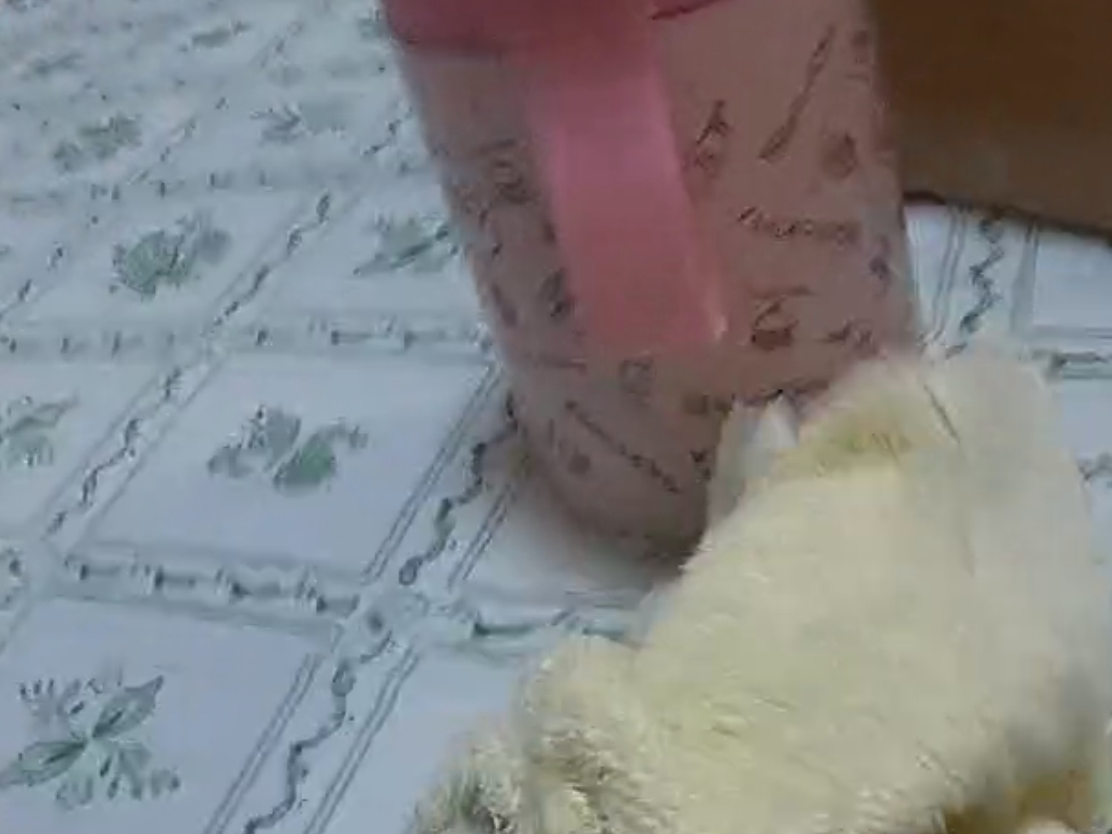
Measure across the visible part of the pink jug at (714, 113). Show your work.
True size ≈ 8.0 cm
Endpoints: (451, 213), (876, 52)
Size in pixels = sqrt((876 - 451)^2 + (213 - 52)^2) = 454 px
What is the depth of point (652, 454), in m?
0.25
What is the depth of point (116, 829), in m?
0.24
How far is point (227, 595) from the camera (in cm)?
28.1
